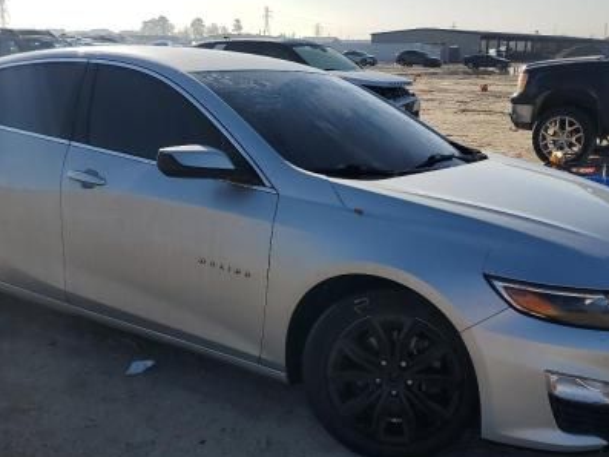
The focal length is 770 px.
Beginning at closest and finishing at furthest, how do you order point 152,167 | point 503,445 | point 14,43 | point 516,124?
point 503,445
point 152,167
point 516,124
point 14,43

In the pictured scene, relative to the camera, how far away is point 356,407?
322cm

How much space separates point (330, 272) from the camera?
316 cm

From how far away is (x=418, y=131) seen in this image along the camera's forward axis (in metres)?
4.35

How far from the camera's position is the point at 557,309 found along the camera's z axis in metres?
2.81

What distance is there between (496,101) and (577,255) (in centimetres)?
2338

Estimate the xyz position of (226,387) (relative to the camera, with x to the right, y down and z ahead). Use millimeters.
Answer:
(-401, 815, 3939)

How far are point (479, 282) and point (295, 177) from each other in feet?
3.09

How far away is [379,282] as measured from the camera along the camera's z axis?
3142mm

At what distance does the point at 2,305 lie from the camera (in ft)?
16.4

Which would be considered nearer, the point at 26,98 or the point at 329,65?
the point at 26,98

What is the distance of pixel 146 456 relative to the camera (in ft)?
10.8

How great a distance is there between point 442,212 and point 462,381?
67 cm

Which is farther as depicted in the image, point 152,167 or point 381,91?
point 381,91

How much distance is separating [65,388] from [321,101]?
1969 mm

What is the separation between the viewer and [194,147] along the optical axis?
3.40m

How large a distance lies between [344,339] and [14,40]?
17.3 meters

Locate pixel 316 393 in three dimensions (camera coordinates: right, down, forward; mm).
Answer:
(53, 711, 3309)

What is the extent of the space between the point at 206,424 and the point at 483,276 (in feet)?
4.95

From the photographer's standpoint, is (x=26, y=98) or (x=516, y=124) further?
(x=516, y=124)

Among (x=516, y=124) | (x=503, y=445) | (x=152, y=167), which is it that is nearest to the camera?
(x=503, y=445)

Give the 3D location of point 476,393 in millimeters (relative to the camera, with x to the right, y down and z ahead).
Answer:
(670, 643, 2990)

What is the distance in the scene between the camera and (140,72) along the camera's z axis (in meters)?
3.96
